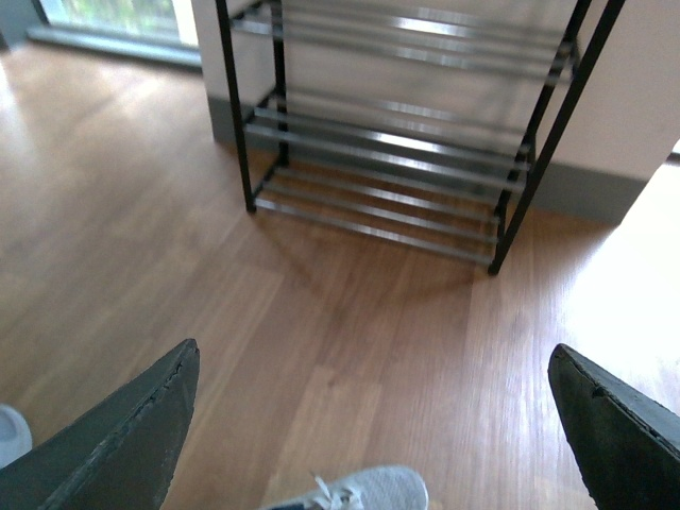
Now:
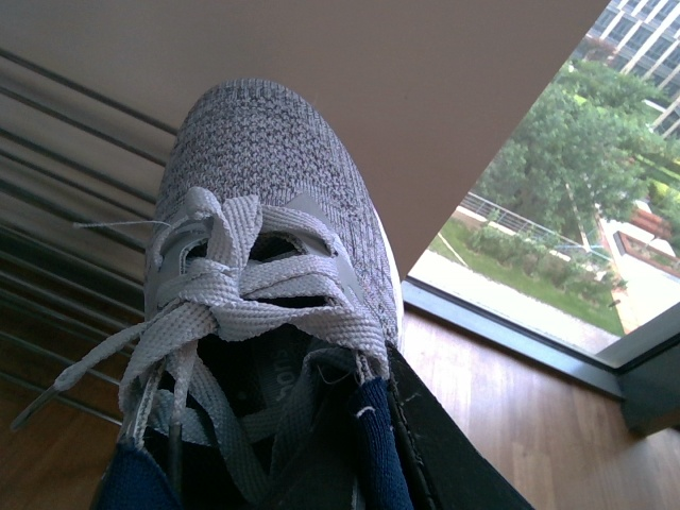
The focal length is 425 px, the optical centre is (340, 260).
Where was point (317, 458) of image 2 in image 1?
on the gripper
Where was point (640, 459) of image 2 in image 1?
out of view
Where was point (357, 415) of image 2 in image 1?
on the gripper
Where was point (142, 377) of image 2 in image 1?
on the gripper
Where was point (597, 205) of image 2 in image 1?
out of view
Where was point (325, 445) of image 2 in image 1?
on the gripper
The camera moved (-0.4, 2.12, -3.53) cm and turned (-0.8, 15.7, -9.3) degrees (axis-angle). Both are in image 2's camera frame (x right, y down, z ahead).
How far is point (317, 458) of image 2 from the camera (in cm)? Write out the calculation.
In image 1: it moves with the camera, so can't triangulate
Depth by eye ≈ 6.2 cm
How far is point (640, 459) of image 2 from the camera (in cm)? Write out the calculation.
In image 1: out of view, so can't triangulate
Depth by eye ≈ 93.2 cm
